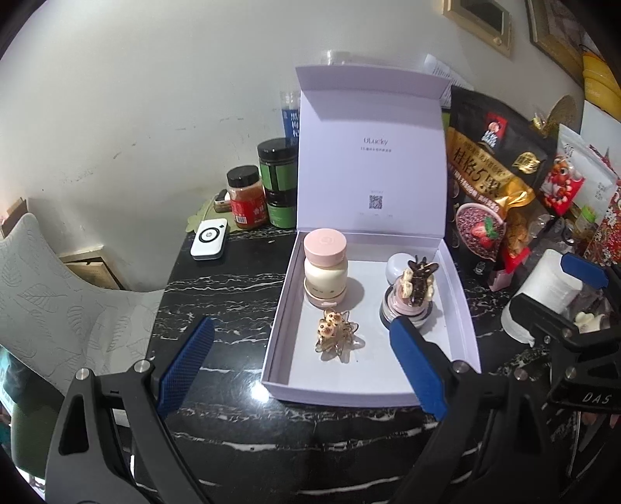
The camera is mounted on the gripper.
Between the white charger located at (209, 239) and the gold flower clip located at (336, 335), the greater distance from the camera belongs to the white charger.
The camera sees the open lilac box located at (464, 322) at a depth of 226 mm.
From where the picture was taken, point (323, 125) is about 317 mm away.
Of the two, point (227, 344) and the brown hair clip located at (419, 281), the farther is point (227, 344).
